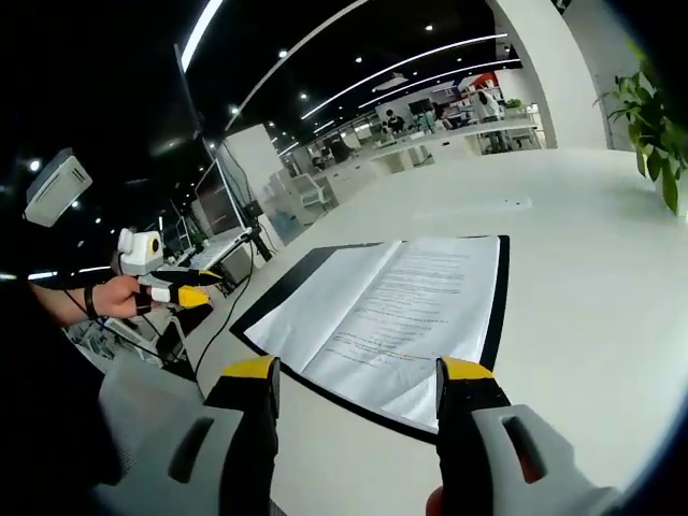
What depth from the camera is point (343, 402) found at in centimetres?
20.2

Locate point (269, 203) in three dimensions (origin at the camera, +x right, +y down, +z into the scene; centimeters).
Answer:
(-162.5, -115.9, 413.3)

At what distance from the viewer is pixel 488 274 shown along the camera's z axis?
0.845 feet

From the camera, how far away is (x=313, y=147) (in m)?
4.72

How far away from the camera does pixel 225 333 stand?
0.43 m

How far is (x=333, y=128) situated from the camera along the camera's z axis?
4.67m

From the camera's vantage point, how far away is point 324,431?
0.18 meters

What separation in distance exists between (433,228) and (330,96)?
5392 millimetres

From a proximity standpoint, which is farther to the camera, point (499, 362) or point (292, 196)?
point (292, 196)

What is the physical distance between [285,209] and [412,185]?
3.54 metres

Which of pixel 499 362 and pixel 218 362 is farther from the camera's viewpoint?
pixel 218 362

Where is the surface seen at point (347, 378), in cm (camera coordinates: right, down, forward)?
(-0.5, 12.1, 21.6)

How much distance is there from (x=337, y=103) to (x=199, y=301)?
18.503ft

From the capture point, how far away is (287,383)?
0.827ft

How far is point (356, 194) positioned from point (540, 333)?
0.97 m

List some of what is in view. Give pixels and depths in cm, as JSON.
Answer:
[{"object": "printed page", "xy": [420, 301], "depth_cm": 27.3}]

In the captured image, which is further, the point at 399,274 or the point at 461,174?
the point at 461,174

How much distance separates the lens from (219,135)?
3608 mm
